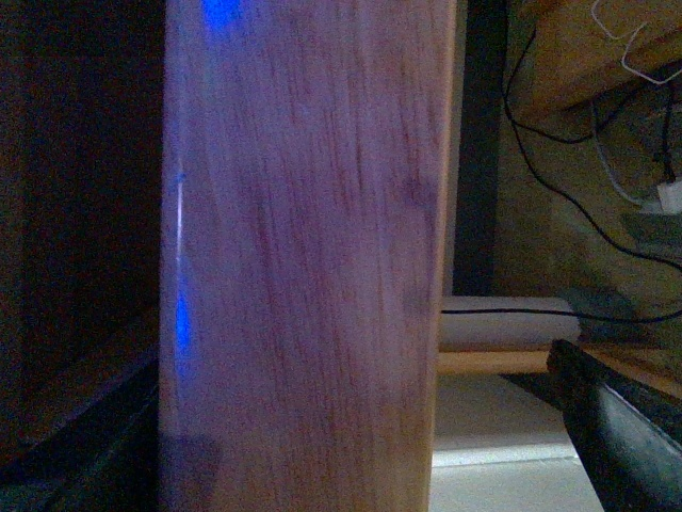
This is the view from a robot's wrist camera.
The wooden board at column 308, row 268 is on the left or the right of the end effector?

Left

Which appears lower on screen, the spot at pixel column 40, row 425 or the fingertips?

The spot at pixel column 40, row 425

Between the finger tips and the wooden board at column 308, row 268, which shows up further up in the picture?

The wooden board at column 308, row 268

